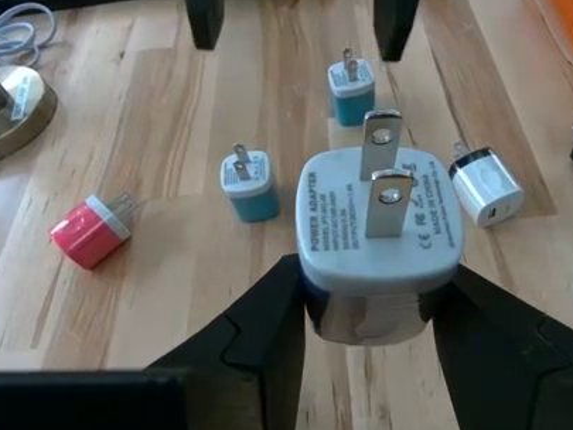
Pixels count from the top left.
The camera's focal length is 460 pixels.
Prompt: Suppose a toy car drives from the red plug at pixel [91, 225] straight to the photo's left side. Does it have to cross the middle of the photo?
Response: no

Prompt: Which piece, right or left, would the silver-white plug adapter land in if the picture were sliced top to bottom at a point between the small white plug at pixel [487, 184] and the silver-white plug adapter?
Response: left

Prompt: Would the small white plug at pixel [487, 184] lead if the silver-white plug adapter and the small white plug at pixel [487, 184] got reeled in toward the camera together?
Response: no

Prompt: First claim: the silver-white plug adapter is not nearer the camera than the small white plug at pixel [487, 184]. Second claim: the small white plug at pixel [487, 184] is not nearer the camera than the silver-white plug adapter. Which is mistaken, the first claim or the second claim?
Response: the first claim

Prompt: If a sideways scanning beam hits the small white plug at pixel [487, 184] after the red plug at pixel [91, 225], is it travelling toward the left or right?
Response: right

Prompt: Of two statements, 'the silver-white plug adapter is left of the centre' and 'the silver-white plug adapter is right of the centre', which is false, the first or the second?
Response: the first

